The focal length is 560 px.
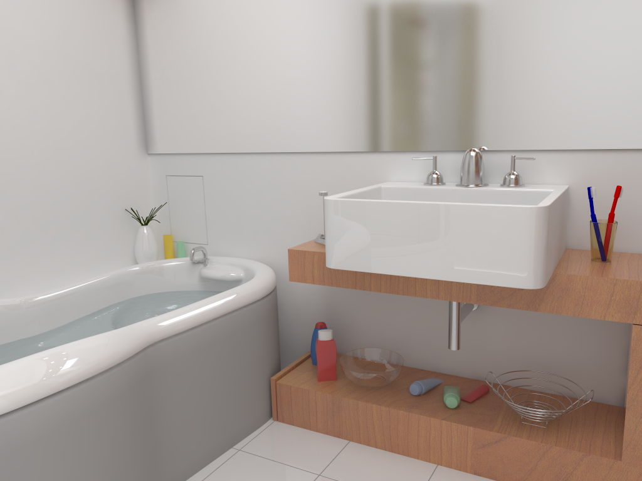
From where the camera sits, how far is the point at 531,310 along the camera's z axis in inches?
64.6

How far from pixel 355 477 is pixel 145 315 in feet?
3.29

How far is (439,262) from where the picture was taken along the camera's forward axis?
5.10ft

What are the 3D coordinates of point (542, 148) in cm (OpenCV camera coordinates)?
(74, -31, 187)

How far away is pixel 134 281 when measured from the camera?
2.43 metres

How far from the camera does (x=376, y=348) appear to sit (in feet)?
7.38

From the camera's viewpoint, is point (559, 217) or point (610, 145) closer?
point (559, 217)

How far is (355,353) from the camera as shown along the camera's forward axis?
224 cm

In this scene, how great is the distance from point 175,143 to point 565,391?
6.50ft

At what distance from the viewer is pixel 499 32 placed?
1868 millimetres

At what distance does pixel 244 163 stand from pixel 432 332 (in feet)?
3.60

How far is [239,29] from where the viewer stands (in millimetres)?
2365

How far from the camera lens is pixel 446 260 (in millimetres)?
1543

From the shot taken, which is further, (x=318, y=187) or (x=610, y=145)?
(x=318, y=187)

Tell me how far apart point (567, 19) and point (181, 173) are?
1767 millimetres

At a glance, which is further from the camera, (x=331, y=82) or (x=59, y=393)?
(x=331, y=82)

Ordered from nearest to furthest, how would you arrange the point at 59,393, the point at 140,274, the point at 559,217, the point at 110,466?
1. the point at 59,393
2. the point at 110,466
3. the point at 559,217
4. the point at 140,274

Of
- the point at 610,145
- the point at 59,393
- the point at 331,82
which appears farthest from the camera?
the point at 331,82

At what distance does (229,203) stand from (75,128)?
731 mm

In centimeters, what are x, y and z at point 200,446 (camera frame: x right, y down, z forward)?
(-41, 70, 189)

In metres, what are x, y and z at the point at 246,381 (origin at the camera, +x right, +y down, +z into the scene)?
(-0.28, 0.52, 2.07)

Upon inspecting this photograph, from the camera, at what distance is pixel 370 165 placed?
7.21 ft

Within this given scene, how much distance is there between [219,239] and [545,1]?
5.47 feet
